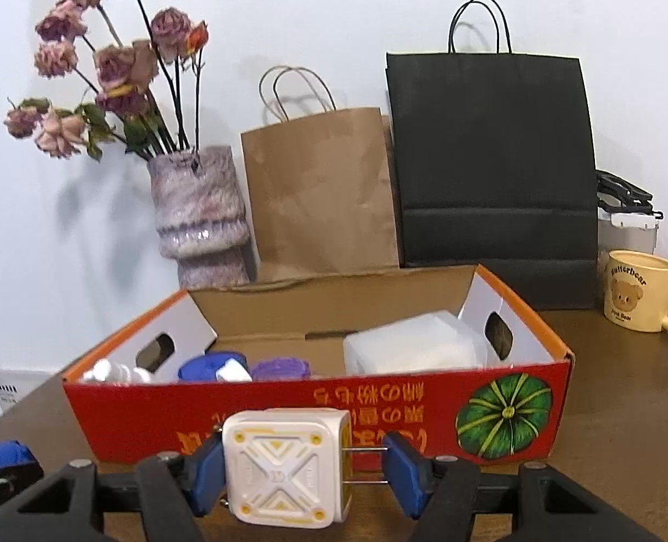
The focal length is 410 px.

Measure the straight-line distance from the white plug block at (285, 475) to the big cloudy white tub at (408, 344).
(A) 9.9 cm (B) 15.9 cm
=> (B) 15.9 cm
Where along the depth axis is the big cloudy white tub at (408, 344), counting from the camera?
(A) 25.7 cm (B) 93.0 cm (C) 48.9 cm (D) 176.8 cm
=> (A) 25.7 cm
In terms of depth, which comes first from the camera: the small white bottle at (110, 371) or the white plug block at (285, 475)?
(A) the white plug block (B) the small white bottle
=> (A) the white plug block
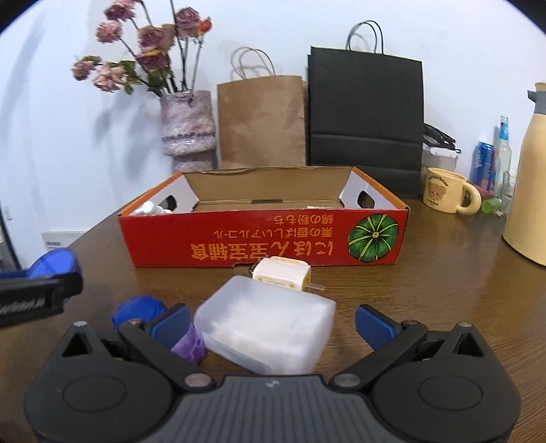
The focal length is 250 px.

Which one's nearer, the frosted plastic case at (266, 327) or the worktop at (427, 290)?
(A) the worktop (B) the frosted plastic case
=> (B) the frosted plastic case
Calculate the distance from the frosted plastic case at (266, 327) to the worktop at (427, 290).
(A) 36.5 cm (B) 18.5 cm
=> (B) 18.5 cm
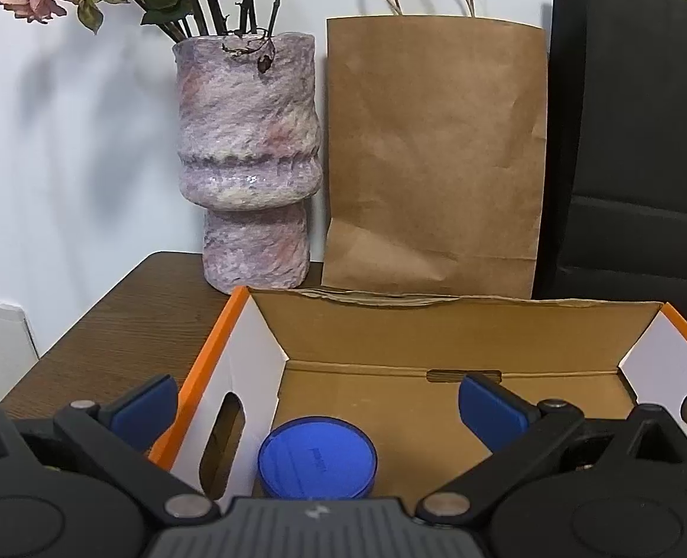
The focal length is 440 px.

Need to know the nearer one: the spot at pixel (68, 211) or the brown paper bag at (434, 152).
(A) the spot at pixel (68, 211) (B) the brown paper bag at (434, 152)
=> (B) the brown paper bag at (434, 152)
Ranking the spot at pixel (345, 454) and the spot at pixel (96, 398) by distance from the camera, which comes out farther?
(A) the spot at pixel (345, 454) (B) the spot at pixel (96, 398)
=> (B) the spot at pixel (96, 398)
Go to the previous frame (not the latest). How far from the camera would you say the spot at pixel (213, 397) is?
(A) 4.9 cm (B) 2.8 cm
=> (A) 4.9 cm
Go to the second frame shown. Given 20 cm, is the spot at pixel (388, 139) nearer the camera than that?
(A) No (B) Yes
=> (A) No
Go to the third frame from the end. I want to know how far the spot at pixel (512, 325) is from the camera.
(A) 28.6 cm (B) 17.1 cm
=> (A) 28.6 cm
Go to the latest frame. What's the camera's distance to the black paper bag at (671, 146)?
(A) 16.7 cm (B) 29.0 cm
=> (B) 29.0 cm
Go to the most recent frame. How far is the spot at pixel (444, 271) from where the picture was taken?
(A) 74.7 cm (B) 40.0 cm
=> (B) 40.0 cm
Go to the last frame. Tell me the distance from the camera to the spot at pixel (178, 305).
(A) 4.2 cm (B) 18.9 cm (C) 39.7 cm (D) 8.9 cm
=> (C) 39.7 cm
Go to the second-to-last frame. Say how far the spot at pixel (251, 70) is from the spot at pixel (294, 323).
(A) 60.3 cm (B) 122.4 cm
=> (A) 60.3 cm
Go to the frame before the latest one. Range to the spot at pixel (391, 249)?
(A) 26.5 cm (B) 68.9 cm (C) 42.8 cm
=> (A) 26.5 cm
